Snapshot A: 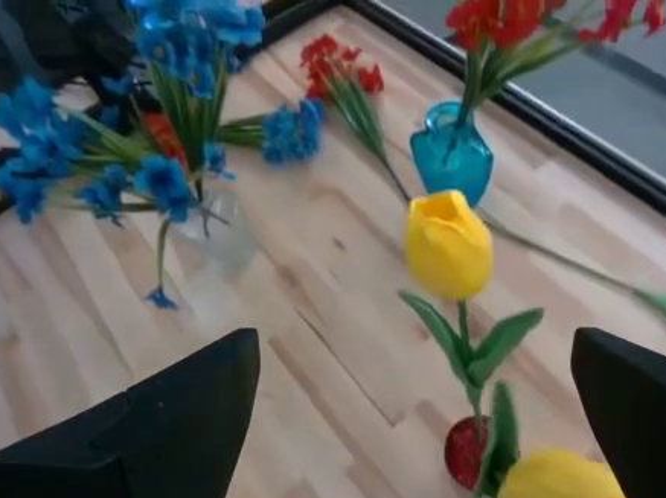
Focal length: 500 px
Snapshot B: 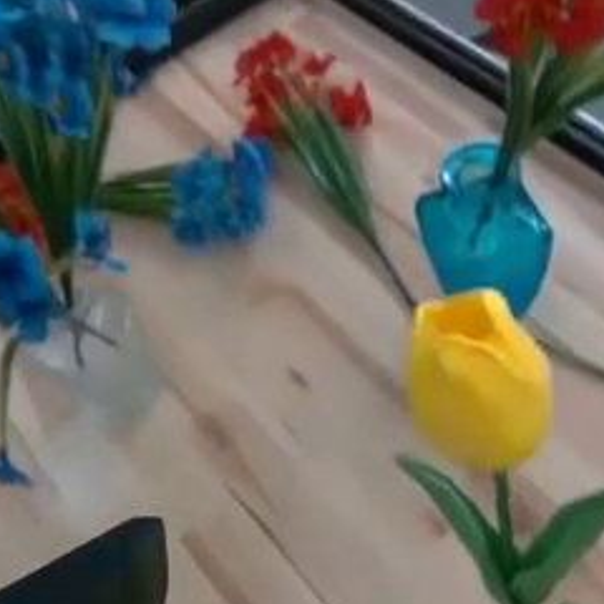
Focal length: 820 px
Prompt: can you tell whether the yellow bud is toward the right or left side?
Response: right

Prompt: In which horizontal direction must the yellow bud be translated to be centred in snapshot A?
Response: left

